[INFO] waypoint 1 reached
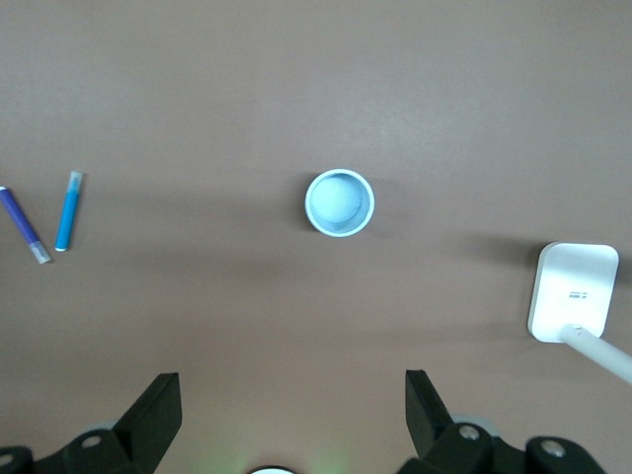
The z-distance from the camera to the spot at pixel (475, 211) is 60.2 cm.
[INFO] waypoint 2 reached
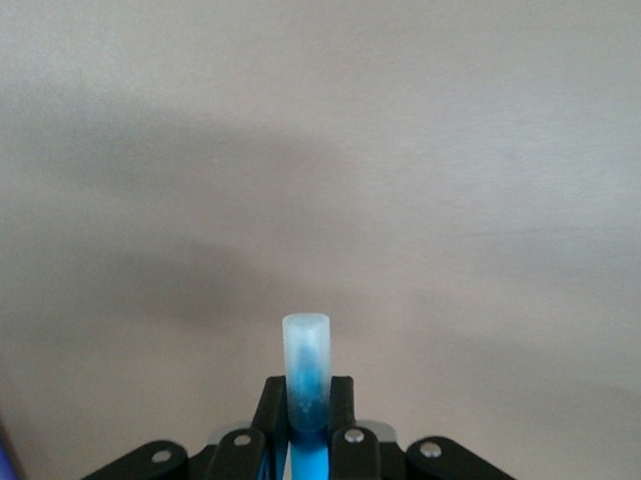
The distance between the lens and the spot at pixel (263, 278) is 26.1 cm.
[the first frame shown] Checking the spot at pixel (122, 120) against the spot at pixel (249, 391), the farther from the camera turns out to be the spot at pixel (249, 391).
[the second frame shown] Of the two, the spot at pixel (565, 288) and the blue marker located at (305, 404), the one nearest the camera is the blue marker located at (305, 404).
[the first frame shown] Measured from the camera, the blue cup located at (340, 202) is 59.0 cm away.
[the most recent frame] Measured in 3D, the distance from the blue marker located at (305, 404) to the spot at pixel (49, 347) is 20.1 cm.
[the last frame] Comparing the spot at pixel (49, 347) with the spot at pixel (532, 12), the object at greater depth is the spot at pixel (49, 347).
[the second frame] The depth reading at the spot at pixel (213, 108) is 24.4 cm.
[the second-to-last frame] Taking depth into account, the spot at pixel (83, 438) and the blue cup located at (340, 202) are 50.9 cm apart.
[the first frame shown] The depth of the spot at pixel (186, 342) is 64.8 cm.
